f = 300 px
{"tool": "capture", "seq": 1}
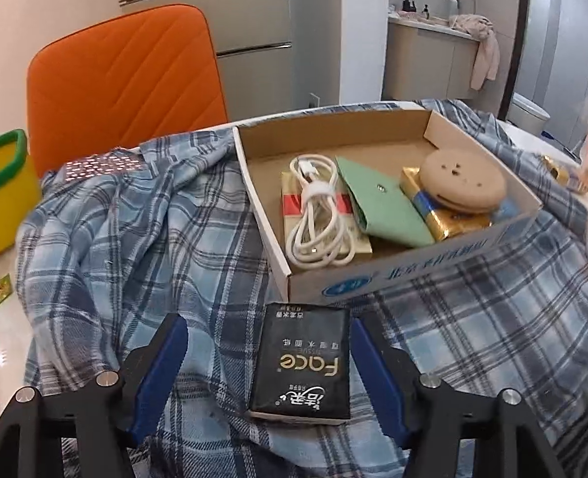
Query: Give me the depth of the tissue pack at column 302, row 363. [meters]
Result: 0.139 metres
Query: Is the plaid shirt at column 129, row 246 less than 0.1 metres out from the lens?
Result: no
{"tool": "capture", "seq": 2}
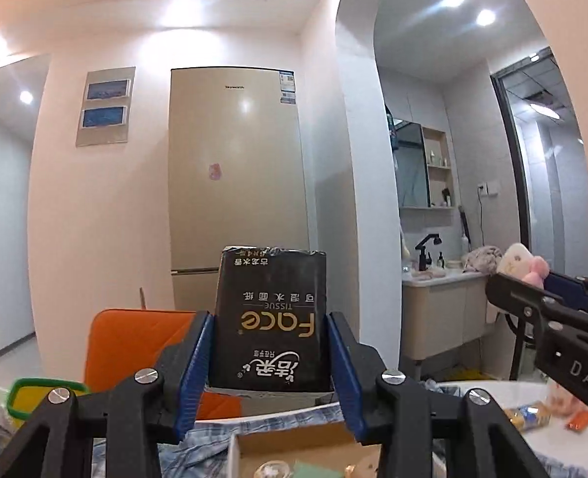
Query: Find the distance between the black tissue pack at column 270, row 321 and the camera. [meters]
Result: 0.115 metres
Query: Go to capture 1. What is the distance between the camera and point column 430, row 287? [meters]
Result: 0.197 metres
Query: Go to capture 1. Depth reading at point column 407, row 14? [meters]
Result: 1.247 metres
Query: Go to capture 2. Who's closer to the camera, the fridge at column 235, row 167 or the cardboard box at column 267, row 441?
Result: the cardboard box
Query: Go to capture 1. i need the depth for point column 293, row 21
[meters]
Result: 1.224 metres
